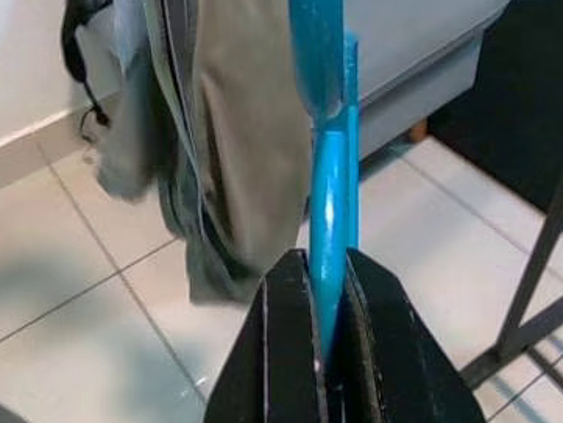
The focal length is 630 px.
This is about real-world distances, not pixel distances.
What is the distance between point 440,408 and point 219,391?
0.088 ft

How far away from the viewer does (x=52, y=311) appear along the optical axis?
3.372 feet

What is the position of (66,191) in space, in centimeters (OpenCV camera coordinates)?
(-41.8, -4.3, 120.0)

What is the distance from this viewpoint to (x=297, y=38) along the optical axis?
0.09 m

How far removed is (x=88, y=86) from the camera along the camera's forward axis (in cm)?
108.6

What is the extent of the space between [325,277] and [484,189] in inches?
41.83

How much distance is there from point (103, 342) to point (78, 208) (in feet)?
0.98

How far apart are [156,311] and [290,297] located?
95.7 cm

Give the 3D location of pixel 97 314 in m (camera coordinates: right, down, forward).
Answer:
(-0.300, 0.165, 1.017)

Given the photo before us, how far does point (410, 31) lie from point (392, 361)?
0.85 meters

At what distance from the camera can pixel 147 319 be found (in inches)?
39.59

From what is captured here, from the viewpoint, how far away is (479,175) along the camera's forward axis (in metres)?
1.12

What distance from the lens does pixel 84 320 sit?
1013 mm

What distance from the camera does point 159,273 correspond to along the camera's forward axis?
106.0cm

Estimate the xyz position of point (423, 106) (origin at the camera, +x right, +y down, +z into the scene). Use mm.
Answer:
(232, -174, 1008)

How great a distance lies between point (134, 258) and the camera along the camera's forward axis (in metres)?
1.08

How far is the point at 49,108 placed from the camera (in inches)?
46.78
